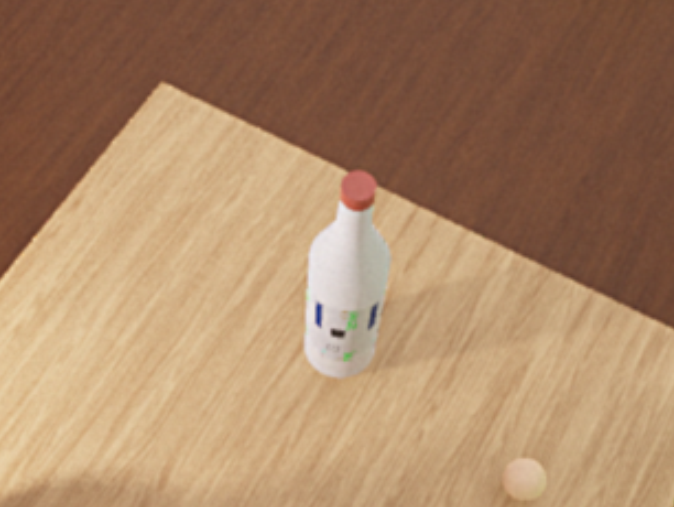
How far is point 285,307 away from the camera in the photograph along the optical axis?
3.923 ft

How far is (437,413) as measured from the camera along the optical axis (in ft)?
3.734

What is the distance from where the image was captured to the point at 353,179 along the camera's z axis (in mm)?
921

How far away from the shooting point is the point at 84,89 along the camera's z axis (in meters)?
2.321

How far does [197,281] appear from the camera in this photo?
120.8 cm

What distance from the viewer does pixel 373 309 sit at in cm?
104.4
